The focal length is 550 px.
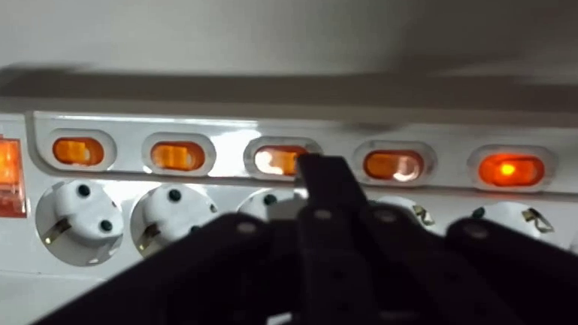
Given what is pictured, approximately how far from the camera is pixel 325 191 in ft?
0.476

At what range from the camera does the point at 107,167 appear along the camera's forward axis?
22.0 cm

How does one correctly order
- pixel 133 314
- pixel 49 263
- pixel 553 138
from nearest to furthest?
1. pixel 133 314
2. pixel 553 138
3. pixel 49 263

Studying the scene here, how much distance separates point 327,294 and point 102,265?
161mm

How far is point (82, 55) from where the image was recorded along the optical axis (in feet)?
0.789

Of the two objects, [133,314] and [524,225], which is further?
[524,225]

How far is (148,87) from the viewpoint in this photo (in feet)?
0.802

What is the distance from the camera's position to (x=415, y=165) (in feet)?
0.703

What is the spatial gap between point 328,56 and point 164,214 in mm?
99

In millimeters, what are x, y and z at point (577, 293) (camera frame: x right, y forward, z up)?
(53, 110, -24)

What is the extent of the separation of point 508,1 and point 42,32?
200 mm

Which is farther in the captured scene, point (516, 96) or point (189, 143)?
point (516, 96)

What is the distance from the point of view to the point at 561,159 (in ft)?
0.696

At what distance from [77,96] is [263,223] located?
6.27 inches

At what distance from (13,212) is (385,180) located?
6.06 inches

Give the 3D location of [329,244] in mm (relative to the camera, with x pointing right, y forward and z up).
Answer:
(8, 116, -17)

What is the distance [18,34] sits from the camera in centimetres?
23.9

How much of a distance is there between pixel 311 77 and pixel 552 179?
9.9 centimetres

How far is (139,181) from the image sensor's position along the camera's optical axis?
21.9cm

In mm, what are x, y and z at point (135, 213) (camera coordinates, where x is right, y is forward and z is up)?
(-64, 226, -21)

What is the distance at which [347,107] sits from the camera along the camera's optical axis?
0.234 metres

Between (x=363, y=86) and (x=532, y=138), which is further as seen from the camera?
(x=363, y=86)

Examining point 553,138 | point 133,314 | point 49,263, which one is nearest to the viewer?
point 133,314
